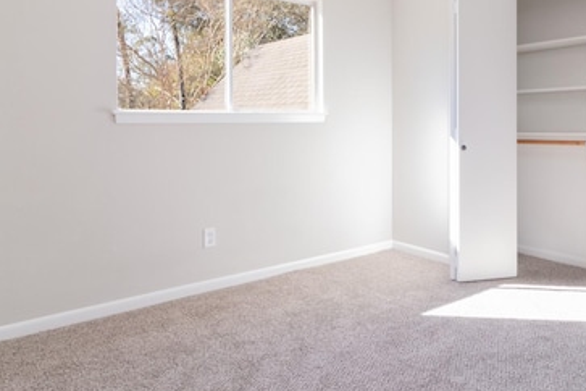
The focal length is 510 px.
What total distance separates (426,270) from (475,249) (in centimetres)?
46

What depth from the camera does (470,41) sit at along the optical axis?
3.43 meters

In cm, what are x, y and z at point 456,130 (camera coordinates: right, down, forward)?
(118, -47, 356)

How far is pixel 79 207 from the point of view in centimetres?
317

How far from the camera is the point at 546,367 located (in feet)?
7.65

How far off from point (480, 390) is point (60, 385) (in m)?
1.81

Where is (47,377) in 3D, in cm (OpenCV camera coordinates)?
(-108, 80, 259)

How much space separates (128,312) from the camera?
3370 millimetres

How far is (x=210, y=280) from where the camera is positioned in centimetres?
370

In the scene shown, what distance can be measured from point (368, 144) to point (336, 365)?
90.4 inches

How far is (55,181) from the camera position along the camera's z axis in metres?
3.08

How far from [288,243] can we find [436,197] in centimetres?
127

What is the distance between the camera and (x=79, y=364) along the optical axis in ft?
8.87

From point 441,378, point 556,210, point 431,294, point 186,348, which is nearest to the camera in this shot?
point 441,378

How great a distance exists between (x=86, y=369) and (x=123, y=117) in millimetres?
1401

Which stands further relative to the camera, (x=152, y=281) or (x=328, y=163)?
(x=328, y=163)

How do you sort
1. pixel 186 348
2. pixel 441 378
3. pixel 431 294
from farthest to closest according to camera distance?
pixel 431 294
pixel 186 348
pixel 441 378

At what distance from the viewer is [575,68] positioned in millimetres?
3796

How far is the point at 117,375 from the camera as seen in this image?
2558 mm

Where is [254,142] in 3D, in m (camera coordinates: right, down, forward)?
(-0.27, -0.39, 3.77)

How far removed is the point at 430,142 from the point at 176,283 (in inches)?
87.3

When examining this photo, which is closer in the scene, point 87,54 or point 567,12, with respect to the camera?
point 87,54

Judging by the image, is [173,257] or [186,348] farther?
[173,257]
